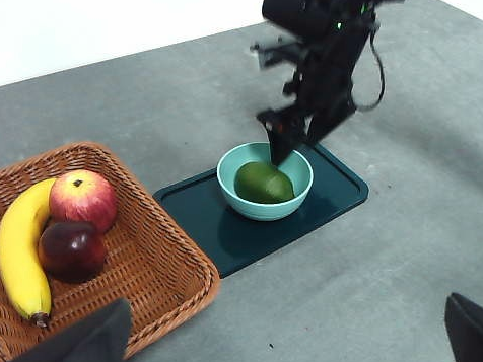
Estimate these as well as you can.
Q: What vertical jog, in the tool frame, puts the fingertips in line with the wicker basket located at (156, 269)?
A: 18 cm down
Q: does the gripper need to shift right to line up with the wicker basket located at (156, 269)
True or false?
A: false
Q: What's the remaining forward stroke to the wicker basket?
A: 35 cm
